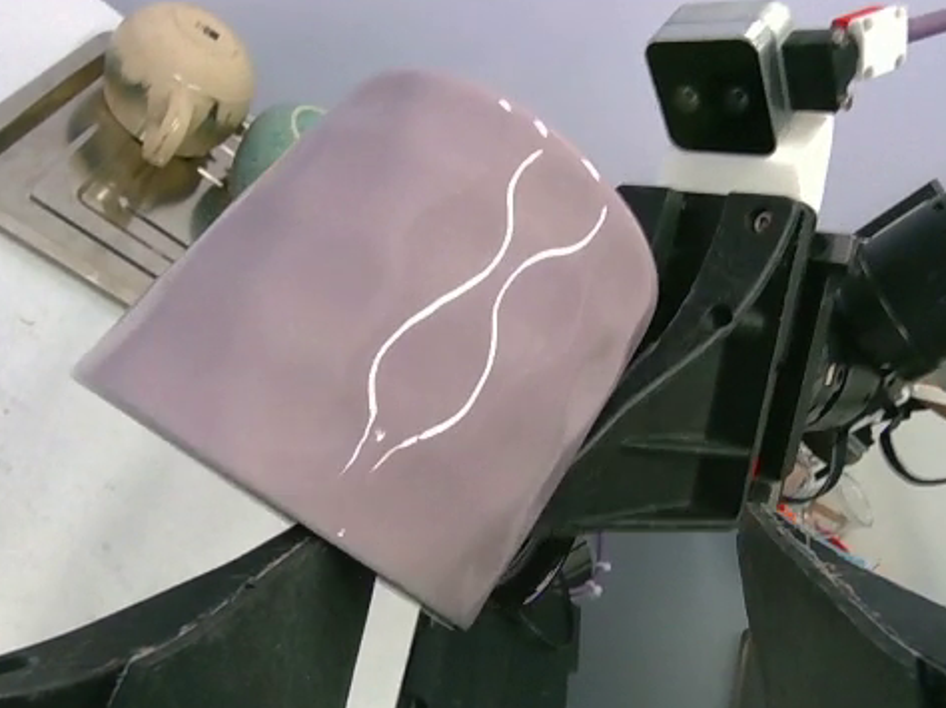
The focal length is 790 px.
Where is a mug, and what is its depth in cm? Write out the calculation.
Location: (178, 76)
Endpoints: (119, 120), (236, 36)
Size in the image = sqrt((236 - 119)^2 + (120 - 36)^2) = 144 px
Real size ≈ 10.8 cm
Distance from the camera = focal length * real size / size in the image = 790 * 10.8 / 144 = 59.2 cm
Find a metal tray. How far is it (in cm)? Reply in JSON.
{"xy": [46, 166], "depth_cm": 53.1}
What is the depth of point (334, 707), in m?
0.126
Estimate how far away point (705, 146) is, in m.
0.263
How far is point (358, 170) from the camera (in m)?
0.129
